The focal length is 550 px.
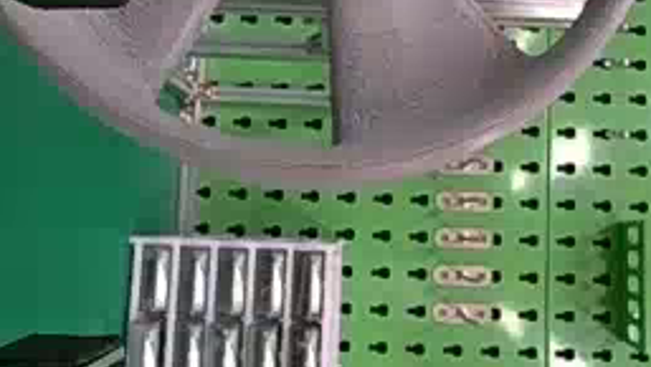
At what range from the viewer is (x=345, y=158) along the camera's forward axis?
0.666 ft

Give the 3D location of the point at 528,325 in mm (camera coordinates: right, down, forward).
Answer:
(271, 189, 710)

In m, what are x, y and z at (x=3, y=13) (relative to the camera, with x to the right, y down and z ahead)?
(-0.112, -0.060, 0.200)

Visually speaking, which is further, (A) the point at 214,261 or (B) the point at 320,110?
(B) the point at 320,110

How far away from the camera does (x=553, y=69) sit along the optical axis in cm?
20.8

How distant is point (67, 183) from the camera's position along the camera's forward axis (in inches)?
19.93

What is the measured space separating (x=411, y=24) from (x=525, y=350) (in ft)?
2.04

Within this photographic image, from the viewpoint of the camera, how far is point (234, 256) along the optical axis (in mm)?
610

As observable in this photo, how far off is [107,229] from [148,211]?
3.58 inches

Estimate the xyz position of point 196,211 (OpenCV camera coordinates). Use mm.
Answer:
(-174, 38, 769)

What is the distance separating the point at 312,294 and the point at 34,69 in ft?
1.09

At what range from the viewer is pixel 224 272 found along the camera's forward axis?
613 mm

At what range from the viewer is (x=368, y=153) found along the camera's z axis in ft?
0.67

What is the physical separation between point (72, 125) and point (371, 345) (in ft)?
1.49

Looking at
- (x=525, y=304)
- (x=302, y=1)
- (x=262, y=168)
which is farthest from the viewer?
(x=525, y=304)

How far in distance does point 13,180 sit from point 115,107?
282mm

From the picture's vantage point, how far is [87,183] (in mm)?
540

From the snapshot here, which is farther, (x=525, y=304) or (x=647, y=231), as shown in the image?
(x=525, y=304)

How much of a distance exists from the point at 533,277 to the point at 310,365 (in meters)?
0.33

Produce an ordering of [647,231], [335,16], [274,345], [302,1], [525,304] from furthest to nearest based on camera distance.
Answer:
[525,304]
[647,231]
[274,345]
[302,1]
[335,16]

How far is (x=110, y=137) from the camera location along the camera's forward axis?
58.0 centimetres

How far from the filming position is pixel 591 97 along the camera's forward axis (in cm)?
72.3

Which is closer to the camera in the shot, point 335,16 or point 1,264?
point 335,16
